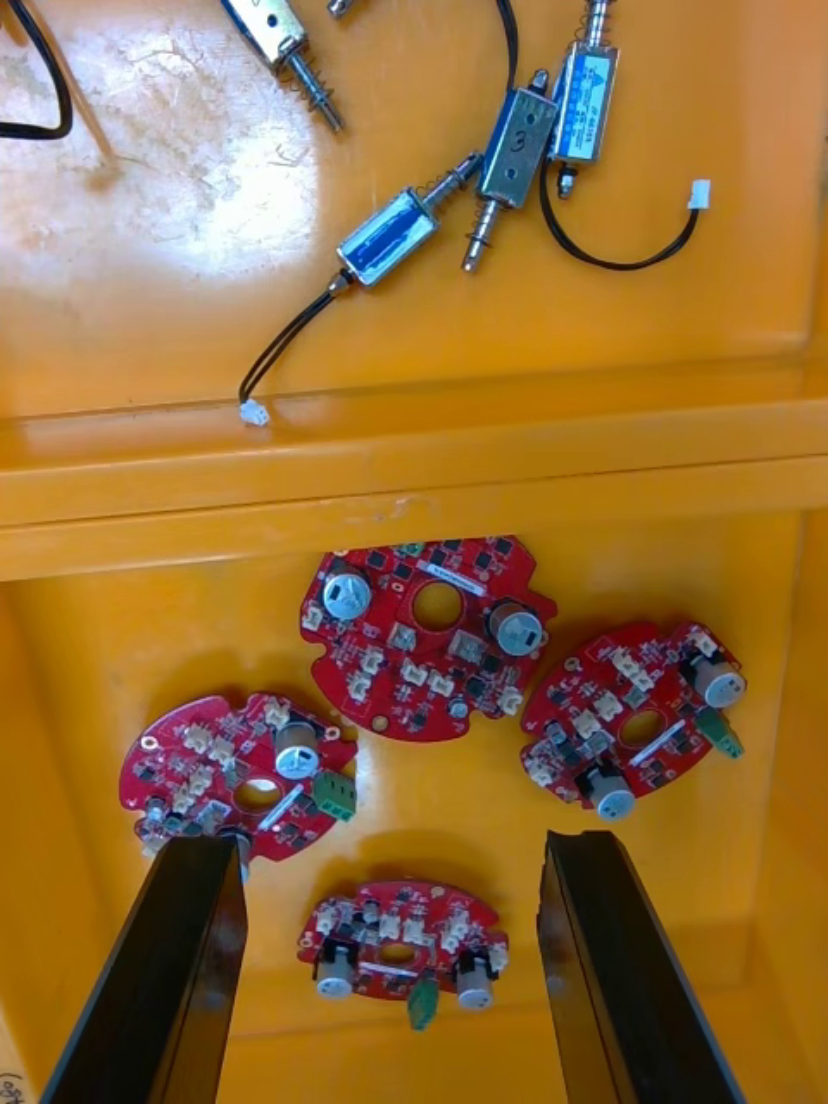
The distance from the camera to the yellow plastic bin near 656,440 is 177 mm.
